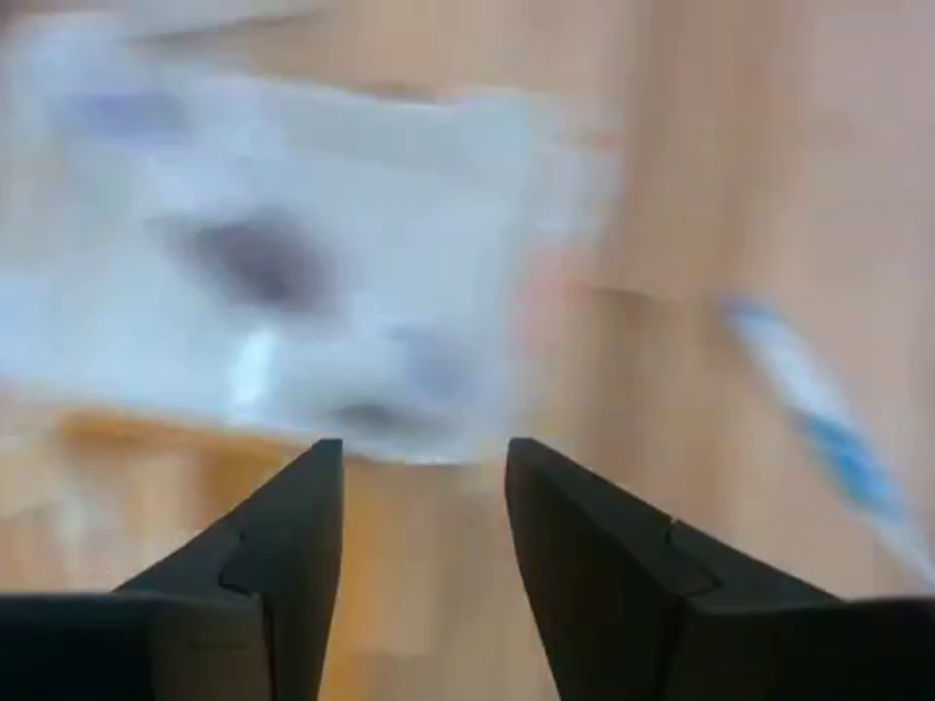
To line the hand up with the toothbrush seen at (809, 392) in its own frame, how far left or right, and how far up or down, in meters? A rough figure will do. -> Move the gripper 0.19 metres right and 0.06 metres down.
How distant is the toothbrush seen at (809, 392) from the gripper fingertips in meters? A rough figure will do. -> It's 0.27 metres.
